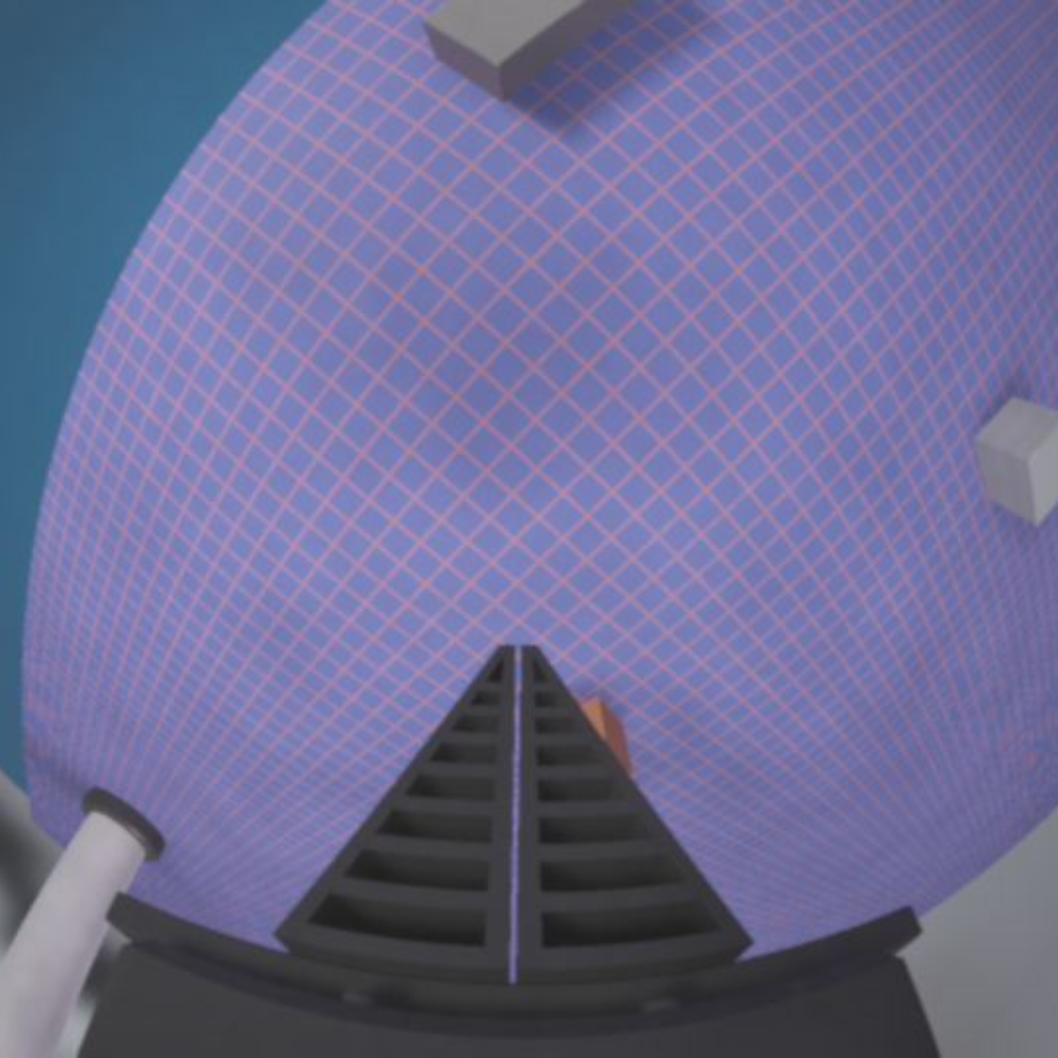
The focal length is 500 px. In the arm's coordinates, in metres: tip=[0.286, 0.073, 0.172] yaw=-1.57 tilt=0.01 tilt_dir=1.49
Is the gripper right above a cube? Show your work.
Cube: pixel (1025, 459)
Where the gripper would land: (521, 546)
Error right in the picture ≈ 0.209 m
Error up in the picture ≈ 0.056 m
Picture right, in the arm's axes = (cos(yaw), sin(yaw)) = (cos(-1.57), sin(-1.57)) = (0.001, -1.000)
Picture up, in the arm's axes = (-sin(yaw), cos(yaw)) = (1.000, 0.001)
Move = error right * picture right + error up * picture up = 0.209 * (0.001, -1.000) + 0.056 * (1.000, 0.001) = (0.056, -0.209) m
New position = tip + move = (0.286, 0.073) + (0.056, -0.209) = (0.342, -0.136) m
Length of the move = sqrt(0.056^2 + (-0.209)^2) = 0.216 m
Lined up (within 0.02 m)? 0.216 >= 0.02, so no
